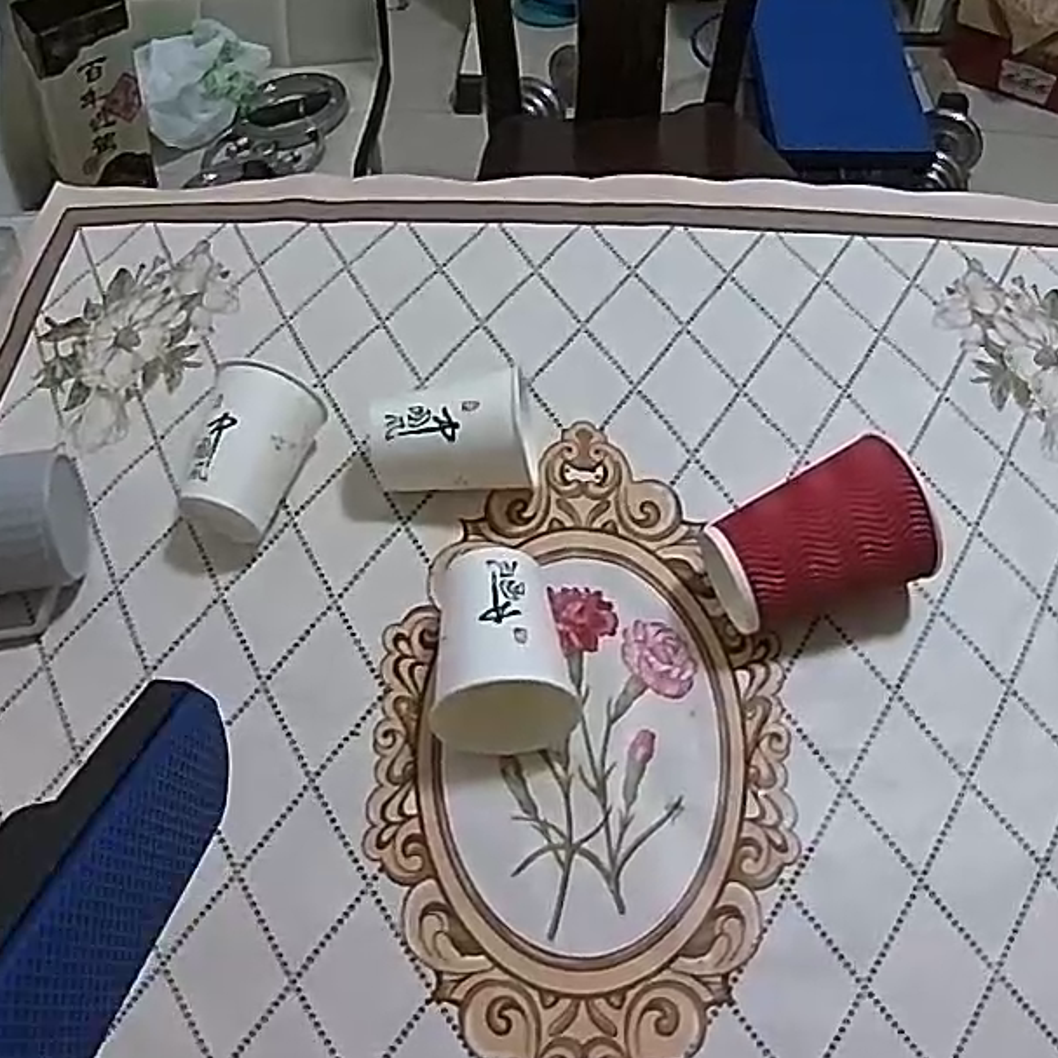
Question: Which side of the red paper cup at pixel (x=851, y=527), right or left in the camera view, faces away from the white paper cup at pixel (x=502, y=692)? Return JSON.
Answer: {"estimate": "right"}

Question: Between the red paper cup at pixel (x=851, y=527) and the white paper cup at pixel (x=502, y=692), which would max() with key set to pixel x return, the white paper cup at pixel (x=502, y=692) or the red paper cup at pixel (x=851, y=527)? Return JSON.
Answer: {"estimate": "the red paper cup"}

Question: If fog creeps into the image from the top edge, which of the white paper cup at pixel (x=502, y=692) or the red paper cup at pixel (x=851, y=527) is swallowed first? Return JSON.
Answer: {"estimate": "the red paper cup"}

